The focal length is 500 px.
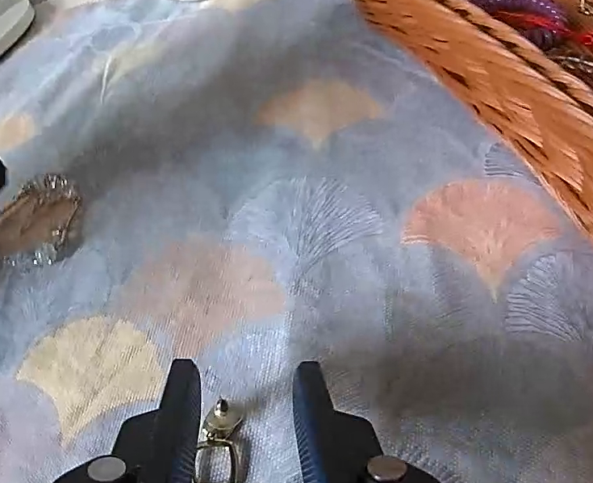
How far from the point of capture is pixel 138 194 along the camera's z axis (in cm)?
20.6

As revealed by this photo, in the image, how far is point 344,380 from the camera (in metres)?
0.14

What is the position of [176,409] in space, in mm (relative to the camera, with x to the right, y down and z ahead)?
(-24, 34, 95)

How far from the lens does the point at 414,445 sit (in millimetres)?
125

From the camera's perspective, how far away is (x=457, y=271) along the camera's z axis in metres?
0.16

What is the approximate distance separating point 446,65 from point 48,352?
0.20 meters

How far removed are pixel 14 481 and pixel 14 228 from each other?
12.2 centimetres

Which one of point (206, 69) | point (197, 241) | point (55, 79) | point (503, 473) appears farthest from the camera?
point (55, 79)

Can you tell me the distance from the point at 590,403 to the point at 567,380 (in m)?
0.01

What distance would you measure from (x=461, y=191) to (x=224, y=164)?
0.10 metres

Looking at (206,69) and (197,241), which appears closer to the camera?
(197,241)

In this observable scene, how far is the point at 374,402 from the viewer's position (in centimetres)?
13.5

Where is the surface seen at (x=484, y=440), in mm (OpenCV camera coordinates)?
(53, 54, 123)

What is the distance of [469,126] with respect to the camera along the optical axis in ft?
0.67

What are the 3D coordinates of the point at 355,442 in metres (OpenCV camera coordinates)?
(0.012, 0.038, 0.089)

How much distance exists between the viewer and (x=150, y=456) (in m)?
0.08

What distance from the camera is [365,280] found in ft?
0.53

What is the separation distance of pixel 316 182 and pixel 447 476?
0.12 meters

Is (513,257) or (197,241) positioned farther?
(197,241)

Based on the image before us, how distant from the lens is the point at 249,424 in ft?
0.45

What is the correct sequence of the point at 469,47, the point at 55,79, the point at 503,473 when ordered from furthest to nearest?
1. the point at 55,79
2. the point at 469,47
3. the point at 503,473

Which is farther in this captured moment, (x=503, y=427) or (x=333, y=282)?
(x=333, y=282)

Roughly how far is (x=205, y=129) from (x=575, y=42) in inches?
7.09
